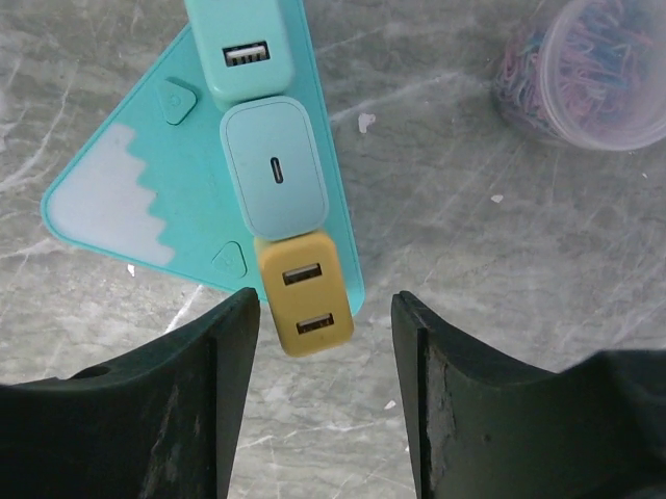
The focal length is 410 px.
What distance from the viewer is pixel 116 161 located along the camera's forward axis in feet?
0.501

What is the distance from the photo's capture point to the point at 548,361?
0.231 metres

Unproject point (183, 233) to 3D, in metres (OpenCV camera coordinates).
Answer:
(-0.063, -0.005, 0.163)

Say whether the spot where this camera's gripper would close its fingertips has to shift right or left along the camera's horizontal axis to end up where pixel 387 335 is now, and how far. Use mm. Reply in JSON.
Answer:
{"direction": "right", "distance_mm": 29}

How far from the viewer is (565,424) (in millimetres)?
42

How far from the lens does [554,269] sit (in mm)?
217

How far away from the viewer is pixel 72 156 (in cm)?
19.6

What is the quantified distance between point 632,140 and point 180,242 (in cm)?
17.7

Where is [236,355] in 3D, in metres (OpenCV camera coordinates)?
(-0.031, 0.032, 0.122)

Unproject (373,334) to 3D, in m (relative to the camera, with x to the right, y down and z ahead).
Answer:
(0.018, 0.048, 0.224)

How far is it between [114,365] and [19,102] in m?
0.177

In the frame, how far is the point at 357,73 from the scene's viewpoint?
189mm

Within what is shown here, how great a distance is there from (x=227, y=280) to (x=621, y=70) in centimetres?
16.8

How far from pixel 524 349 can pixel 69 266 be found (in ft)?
0.820

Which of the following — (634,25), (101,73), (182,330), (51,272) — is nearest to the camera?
(182,330)

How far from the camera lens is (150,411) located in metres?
0.067

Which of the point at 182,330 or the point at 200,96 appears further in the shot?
the point at 200,96

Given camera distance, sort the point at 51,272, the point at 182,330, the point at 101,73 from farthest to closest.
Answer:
1. the point at 51,272
2. the point at 101,73
3. the point at 182,330

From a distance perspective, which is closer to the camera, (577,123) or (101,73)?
(577,123)

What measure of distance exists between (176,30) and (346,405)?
21.1 cm

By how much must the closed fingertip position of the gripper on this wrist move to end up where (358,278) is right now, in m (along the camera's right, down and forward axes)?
(0.011, -0.003, 0.034)

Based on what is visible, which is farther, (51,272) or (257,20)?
(51,272)

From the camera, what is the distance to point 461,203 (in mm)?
206

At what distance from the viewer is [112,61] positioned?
0.185 meters

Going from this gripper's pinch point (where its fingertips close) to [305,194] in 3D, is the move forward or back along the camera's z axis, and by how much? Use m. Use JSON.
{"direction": "back", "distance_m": 0.021}

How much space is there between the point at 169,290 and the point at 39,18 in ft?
0.447

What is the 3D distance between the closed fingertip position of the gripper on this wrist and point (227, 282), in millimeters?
49
